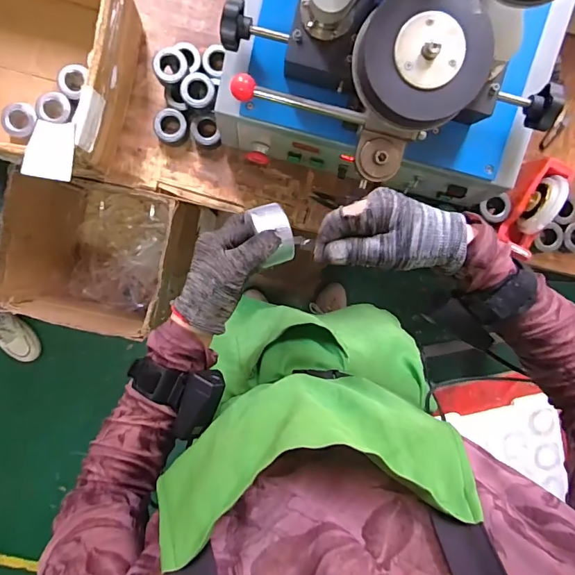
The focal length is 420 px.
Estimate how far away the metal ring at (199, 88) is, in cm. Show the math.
Endpoints: (197, 71), (197, 109)
True span ~ 7.0 cm
Apparent span = 109 - 71 = 38 px
Distance from the camera = focal length * true span / apparent span = 420 * 7.0 / 38 = 77.4 cm
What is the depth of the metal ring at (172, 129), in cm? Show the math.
Endpoints: (171, 108), (171, 146)
True span ~ 7.3 cm
Apparent span = 146 - 108 = 38 px
Distance from the camera = focal length * true span / apparent span = 420 * 7.3 / 38 = 80.7 cm
